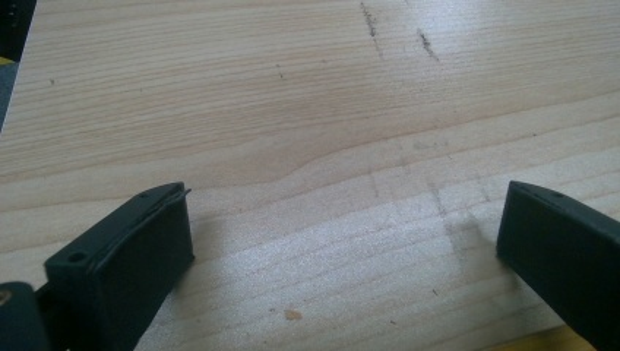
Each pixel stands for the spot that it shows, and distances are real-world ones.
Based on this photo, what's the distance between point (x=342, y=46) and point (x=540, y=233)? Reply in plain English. A straight line from point (x=342, y=46) to point (x=540, y=233) would be 4 inches long.
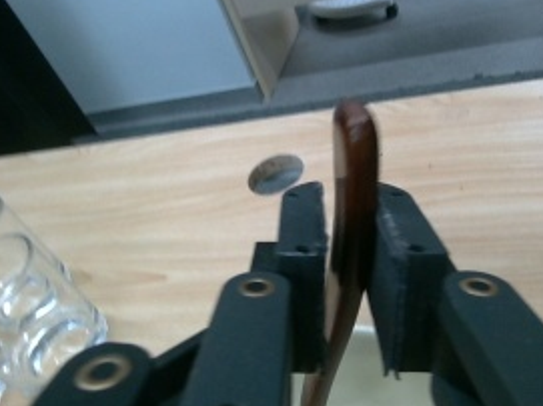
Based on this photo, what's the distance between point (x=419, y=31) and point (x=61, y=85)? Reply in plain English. A straight line from point (x=419, y=31) to point (x=61, y=85) would be 52 inches long.
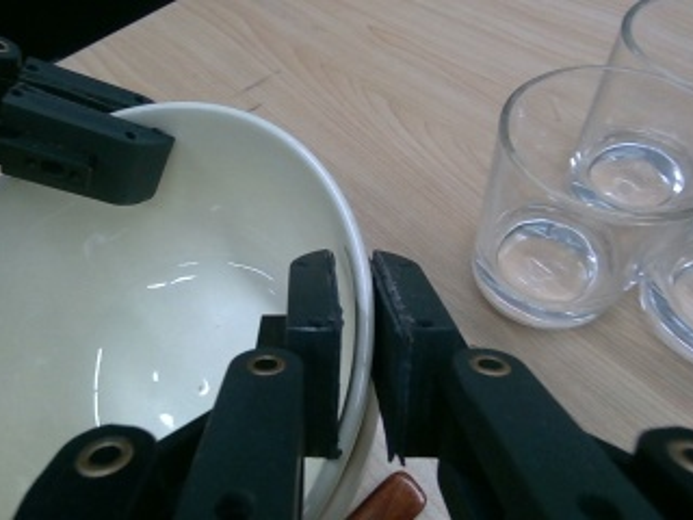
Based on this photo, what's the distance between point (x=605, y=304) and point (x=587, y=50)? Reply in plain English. A straight line from point (x=605, y=304) to point (x=587, y=50) would be 8 inches long.
